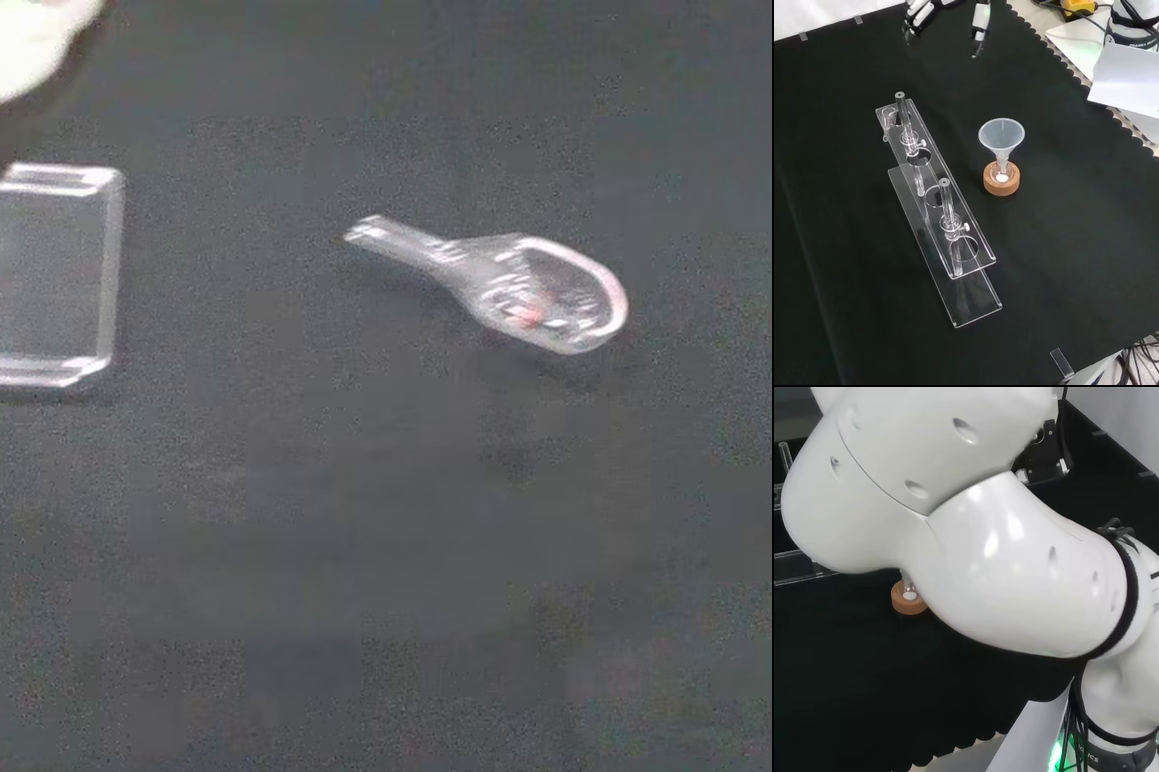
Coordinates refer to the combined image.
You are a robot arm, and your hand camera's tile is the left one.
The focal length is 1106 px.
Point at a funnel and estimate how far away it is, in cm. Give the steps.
Position in the image: (513, 284)
Edges: (356, 222), (625, 325)
Size in pixels = √((625 - 356)² + (325 - 222)²) = 288 px
Actual size ≈ 11.3 cm
Depth = focal length × actual size / size in pixels = 1106 × 11.3 / 288 = 43.4 cm
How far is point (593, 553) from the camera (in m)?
0.381
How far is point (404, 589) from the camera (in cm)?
36.3
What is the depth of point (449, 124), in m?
0.491
